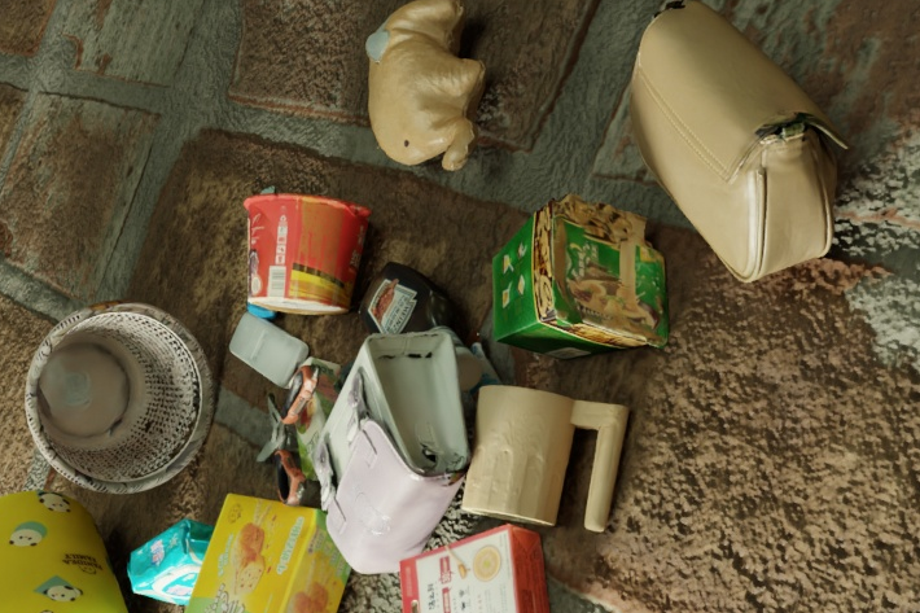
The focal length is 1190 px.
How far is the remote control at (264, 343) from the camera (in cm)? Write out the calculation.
Edge pixels: (236, 325), (297, 369)
Physical size across the view ≈ 8.6 cm
Size in the image = sqrt((297 - 236)^2 + (369 - 325)^2) = 75 px
Distance from the camera = focal length * physical size / size in the image = 1190 * 8.6 / 75 = 136.5 cm
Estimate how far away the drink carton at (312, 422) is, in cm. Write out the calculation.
Edge pixels: (335, 364), (304, 469)
Physical size across the view ≈ 11.3 cm
Size in the image = sqrt((335 - 304)^2 + (469 - 364)^2) = 109 px
Distance from the camera = focal length * physical size / size in the image = 1190 * 11.3 / 109 = 123.4 cm
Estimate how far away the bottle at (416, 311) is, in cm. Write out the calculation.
Edge pixels: (363, 297), (488, 381)
Physical size across the view ≈ 14.2 cm
Size in the image = sqrt((488 - 363)^2 + (381 - 297)^2) = 151 px
Distance from the camera = focal length * physical size / size in the image = 1190 * 14.2 / 151 = 111.9 cm
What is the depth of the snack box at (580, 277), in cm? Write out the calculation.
Edge pixels: (492, 277), (666, 277)
Physical size across the view ≈ 14.3 cm
Size in the image = 666 - 492 = 174 px
Distance from the camera = focal length * physical size / size in the image = 1190 * 14.3 / 174 = 97.8 cm
